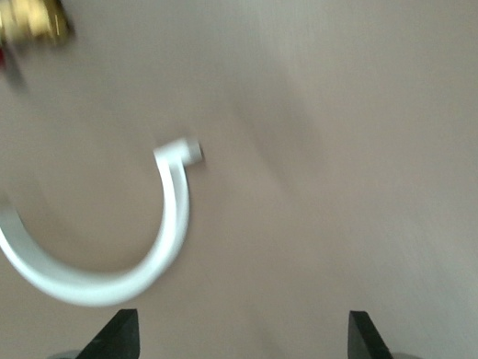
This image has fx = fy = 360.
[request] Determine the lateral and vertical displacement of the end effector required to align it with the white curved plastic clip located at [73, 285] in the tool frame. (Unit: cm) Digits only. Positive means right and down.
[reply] [-14.4, 2.1]
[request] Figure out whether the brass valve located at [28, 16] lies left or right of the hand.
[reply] left
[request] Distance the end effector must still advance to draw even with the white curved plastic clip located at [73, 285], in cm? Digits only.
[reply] 11.8
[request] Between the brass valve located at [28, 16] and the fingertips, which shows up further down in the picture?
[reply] The fingertips
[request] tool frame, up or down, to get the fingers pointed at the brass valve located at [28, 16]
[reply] up
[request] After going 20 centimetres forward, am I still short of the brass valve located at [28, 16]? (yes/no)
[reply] No
